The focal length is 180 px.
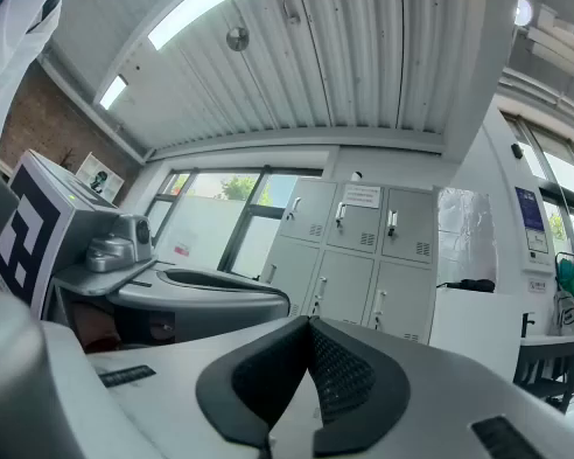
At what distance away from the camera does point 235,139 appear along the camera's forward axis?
2363 millimetres

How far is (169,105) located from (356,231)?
3181 mm

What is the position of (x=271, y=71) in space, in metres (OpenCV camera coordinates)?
(-0.201, -1.557, 1.408)

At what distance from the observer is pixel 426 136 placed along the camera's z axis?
1322 mm

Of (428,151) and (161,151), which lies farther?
(161,151)

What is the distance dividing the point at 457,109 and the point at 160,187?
486.2 cm

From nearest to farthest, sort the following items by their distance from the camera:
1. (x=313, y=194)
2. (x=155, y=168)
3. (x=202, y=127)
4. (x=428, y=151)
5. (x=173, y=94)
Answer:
(x=313, y=194), (x=428, y=151), (x=173, y=94), (x=202, y=127), (x=155, y=168)

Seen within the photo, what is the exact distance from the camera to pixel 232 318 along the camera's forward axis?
9.2 centimetres

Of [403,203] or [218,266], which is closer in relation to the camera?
[403,203]

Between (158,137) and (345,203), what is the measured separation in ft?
13.392

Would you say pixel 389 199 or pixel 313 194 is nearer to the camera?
pixel 389 199

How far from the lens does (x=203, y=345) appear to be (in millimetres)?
66

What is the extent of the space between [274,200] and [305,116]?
1062mm

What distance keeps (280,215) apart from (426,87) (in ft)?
6.271

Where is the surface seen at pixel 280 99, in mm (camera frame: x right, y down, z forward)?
(-104, -1425, 1692)

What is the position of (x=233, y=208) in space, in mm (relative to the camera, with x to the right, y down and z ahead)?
(-733, -286, 2400)

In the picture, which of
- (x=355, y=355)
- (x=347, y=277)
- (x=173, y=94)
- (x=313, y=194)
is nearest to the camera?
(x=355, y=355)

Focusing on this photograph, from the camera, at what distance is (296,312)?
2.723 ft

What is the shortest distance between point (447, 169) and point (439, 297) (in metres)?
1.386

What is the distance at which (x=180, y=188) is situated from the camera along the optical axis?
3.186 meters

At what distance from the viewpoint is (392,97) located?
3.973 ft

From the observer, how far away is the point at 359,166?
5.225ft

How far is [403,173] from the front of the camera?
1.390 meters
